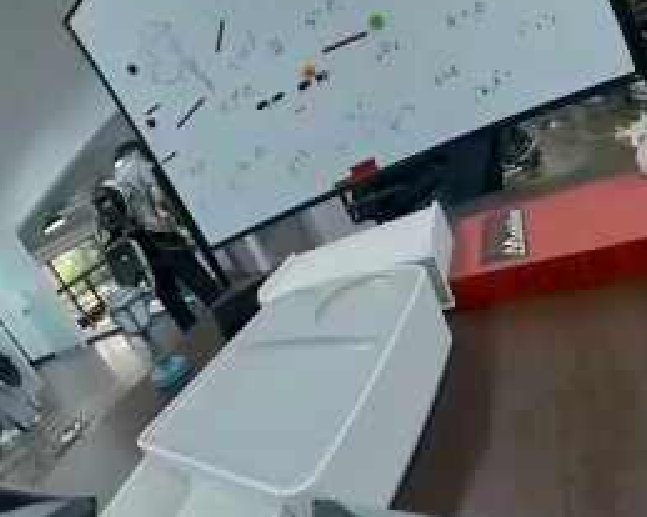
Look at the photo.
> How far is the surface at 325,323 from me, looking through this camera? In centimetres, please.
34.3 cm
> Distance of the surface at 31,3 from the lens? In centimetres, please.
263.0 cm
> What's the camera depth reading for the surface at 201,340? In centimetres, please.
69.8 cm
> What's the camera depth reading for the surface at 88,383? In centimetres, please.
313.2 cm
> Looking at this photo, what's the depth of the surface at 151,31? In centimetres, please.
90.3 cm
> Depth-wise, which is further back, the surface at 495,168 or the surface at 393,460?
the surface at 495,168
